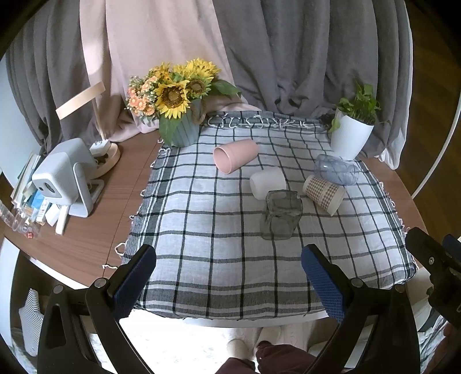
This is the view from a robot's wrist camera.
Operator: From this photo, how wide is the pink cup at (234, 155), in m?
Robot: Approximately 0.067 m.
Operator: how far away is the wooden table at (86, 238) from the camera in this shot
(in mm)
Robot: Approximately 336 mm.
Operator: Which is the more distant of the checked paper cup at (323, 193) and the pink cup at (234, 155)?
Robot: The pink cup.
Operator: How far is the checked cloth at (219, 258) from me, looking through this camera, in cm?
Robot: Approximately 31.5 cm.
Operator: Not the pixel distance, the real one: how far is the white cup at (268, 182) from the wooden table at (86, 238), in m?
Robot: Approximately 0.469 m.
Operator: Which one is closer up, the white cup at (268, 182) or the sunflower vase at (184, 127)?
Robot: The white cup.
